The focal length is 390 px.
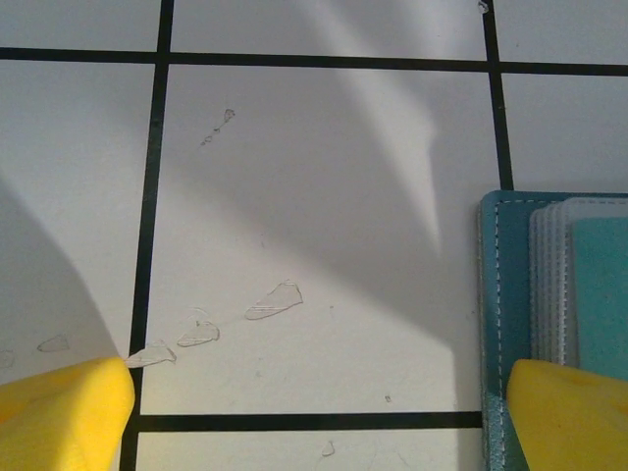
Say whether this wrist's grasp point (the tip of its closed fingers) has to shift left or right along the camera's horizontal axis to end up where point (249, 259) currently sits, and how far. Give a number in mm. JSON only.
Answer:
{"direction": "left", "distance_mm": 18}

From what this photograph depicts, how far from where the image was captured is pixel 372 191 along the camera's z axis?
0.108 metres

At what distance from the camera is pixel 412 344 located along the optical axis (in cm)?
10.0

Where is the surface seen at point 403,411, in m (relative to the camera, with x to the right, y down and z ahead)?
(0.023, 0.044, 0.097)

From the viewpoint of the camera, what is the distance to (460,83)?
0.116 m

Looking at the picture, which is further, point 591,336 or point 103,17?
point 103,17

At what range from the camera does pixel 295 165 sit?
10.8cm

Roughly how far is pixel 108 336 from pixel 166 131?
57 mm

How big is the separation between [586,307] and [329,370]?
63 millimetres

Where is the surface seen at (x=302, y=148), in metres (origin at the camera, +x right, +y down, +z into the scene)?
(-0.003, -0.025, 0.109)

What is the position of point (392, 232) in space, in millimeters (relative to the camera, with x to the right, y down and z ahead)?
(22, -2, 106)

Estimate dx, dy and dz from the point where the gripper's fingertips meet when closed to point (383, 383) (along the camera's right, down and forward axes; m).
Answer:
(0.017, 0.003, 0.004)

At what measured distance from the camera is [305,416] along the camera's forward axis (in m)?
0.096

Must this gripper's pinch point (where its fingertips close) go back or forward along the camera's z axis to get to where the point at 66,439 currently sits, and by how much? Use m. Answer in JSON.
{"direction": "back", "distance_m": 0.022}

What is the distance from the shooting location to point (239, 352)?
9.8 centimetres

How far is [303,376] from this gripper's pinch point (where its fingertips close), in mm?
5

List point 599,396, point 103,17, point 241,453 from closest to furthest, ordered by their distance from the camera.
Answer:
point 599,396 < point 241,453 < point 103,17

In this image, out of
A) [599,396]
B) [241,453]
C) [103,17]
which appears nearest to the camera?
[599,396]

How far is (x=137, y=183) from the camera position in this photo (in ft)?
0.346

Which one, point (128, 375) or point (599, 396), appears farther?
point (128, 375)

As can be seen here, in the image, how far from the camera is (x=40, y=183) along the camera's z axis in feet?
0.342

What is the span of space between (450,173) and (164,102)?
84 millimetres

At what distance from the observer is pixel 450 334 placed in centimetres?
10.1

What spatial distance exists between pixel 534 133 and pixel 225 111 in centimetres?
9.1

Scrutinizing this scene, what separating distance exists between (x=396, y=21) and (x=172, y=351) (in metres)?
0.116

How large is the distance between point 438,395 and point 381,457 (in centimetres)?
2.1
